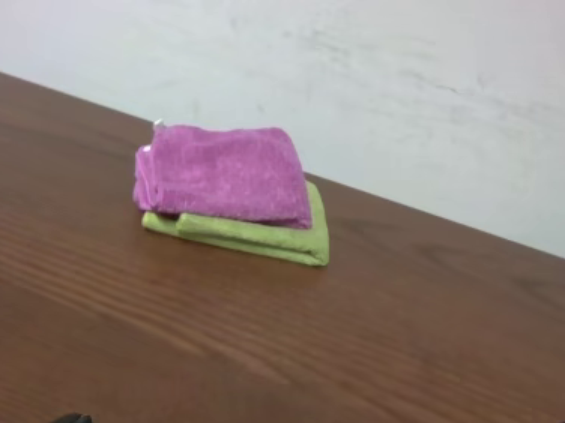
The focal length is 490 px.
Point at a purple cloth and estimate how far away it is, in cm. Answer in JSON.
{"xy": [211, 173], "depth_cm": 44.0}
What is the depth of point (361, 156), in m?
0.638
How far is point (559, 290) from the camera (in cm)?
54.4
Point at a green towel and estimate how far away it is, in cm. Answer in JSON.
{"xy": [293, 245], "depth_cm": 44.1}
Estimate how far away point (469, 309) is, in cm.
46.0
